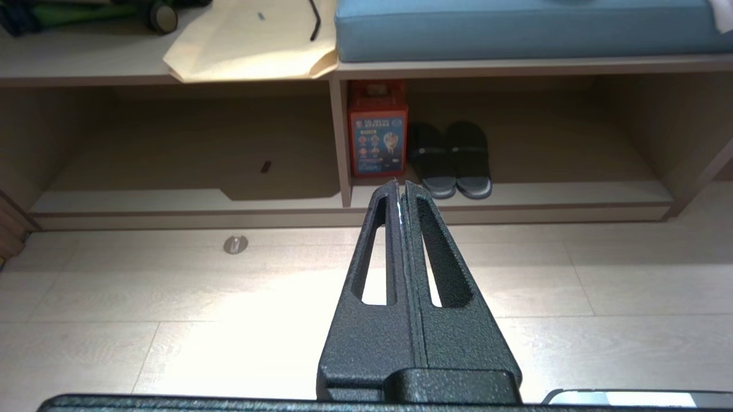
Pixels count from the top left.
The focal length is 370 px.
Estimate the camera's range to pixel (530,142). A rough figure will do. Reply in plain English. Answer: It's 41in away.
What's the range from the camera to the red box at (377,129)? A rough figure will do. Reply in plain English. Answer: The depth is 34in.
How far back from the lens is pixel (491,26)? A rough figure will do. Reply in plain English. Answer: That's 24in.
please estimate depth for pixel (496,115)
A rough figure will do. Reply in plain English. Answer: 45in.
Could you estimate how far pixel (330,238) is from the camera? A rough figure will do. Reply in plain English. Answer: Somewhere near 37in.
